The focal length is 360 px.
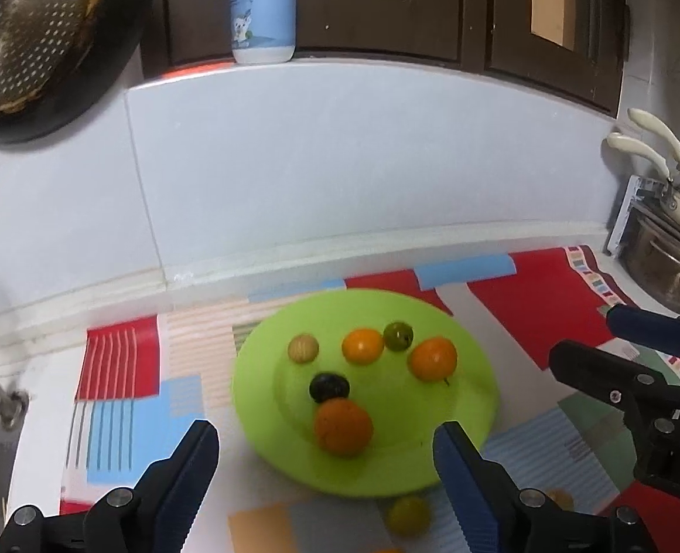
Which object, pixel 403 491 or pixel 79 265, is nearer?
pixel 403 491

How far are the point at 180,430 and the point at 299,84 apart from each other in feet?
1.012

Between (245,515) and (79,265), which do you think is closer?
(245,515)

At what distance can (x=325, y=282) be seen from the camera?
1.264ft

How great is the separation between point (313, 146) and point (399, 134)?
89mm

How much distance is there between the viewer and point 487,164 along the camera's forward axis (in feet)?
1.298

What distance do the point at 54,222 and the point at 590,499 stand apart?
52.9 centimetres

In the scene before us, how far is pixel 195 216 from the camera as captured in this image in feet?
1.059

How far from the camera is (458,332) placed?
12.65 inches

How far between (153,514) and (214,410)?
21.9 centimetres

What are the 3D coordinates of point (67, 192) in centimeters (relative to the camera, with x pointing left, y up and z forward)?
(24.9, 8.9, 25.8)

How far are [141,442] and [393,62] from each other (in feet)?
1.431

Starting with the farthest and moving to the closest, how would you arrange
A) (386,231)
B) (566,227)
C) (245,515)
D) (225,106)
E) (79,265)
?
(566,227)
(386,231)
(79,265)
(225,106)
(245,515)

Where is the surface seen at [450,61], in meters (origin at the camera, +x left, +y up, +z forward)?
(-0.137, 0.272, 0.377)

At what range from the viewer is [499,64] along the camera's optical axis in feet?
1.282

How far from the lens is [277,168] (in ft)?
1.070

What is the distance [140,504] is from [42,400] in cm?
32.4

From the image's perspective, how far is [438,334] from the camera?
1.063 feet

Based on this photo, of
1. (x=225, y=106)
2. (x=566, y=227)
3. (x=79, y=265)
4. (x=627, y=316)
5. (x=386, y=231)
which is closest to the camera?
(x=627, y=316)

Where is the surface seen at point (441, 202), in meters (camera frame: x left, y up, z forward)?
(-0.118, 0.089, 0.406)

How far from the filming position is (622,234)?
49.9cm

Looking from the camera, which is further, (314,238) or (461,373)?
(314,238)

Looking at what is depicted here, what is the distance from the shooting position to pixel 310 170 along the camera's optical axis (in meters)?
0.338
